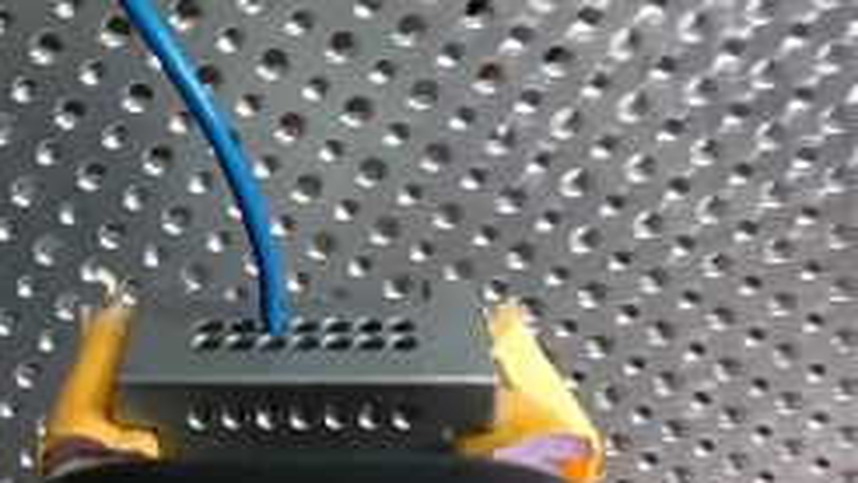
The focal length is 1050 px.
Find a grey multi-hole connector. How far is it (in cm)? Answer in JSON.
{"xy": [372, 379], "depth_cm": 11.3}
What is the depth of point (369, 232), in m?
0.33
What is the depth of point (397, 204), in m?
0.32
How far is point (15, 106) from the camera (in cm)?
30.1
